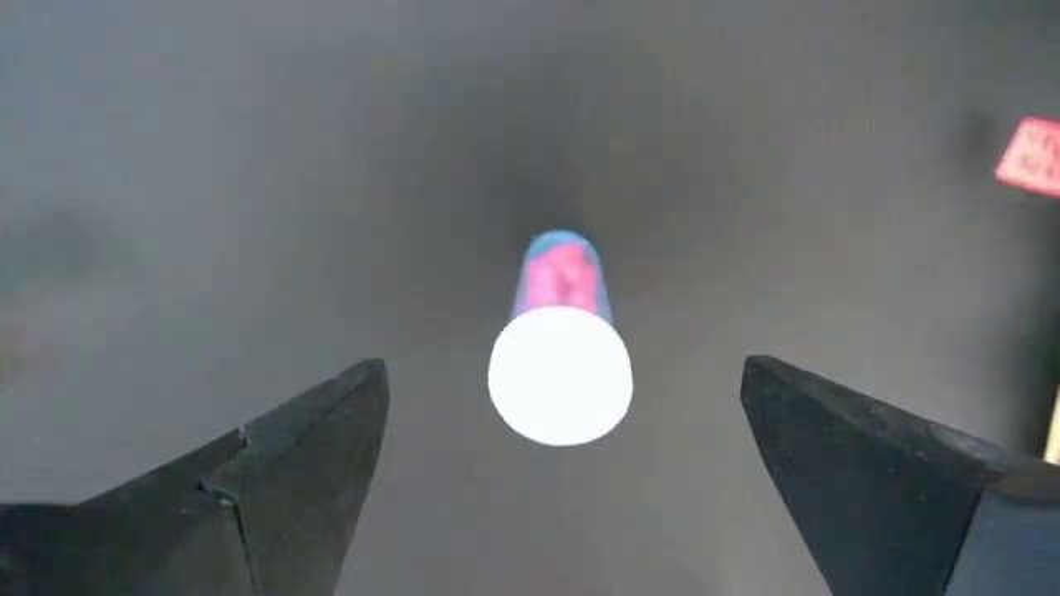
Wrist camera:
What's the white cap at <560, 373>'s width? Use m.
approximately 0.026 m
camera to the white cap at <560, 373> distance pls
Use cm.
approximately 9.9 cm
